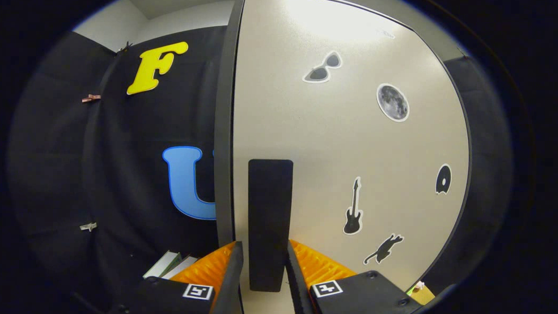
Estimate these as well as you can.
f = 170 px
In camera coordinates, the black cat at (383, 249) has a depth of 6 in.
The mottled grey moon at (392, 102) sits 6 in from the camera.
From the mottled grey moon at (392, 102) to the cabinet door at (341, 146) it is 3 in.
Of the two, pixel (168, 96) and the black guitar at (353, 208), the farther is pixel (168, 96).
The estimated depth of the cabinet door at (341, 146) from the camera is 6 in.
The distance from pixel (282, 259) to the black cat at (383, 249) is 5 in.
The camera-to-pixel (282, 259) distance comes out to 4 in.
